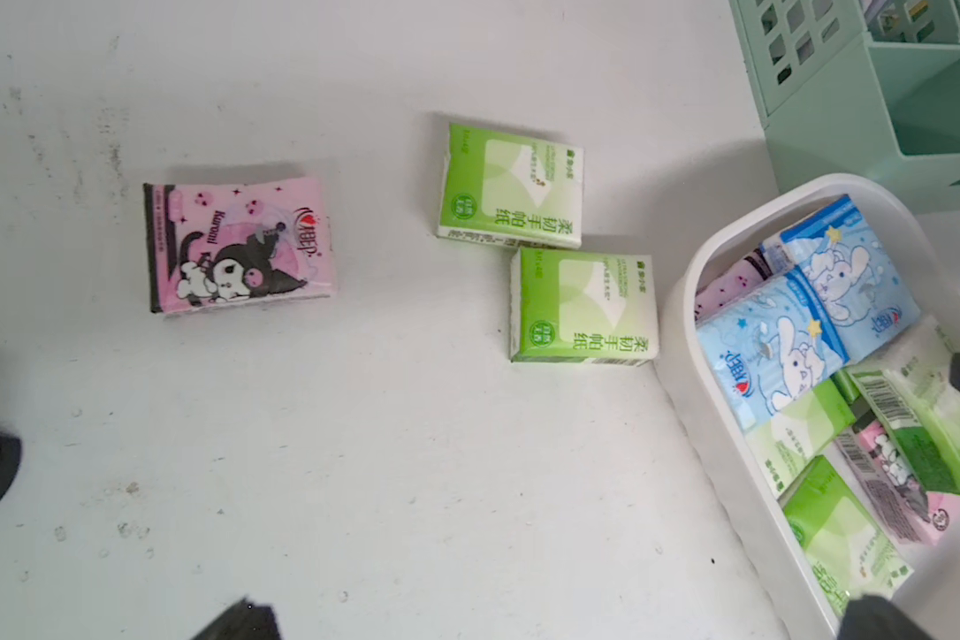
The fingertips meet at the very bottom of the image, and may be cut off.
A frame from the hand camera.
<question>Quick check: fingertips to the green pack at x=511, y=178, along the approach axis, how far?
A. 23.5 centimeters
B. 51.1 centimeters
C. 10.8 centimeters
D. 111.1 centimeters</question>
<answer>A</answer>
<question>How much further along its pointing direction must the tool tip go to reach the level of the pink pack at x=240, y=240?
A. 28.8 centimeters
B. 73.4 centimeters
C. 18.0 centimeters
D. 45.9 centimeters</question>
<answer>C</answer>
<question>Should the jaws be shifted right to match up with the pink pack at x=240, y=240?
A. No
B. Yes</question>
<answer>A</answer>
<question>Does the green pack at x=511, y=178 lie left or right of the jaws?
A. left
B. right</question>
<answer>A</answer>
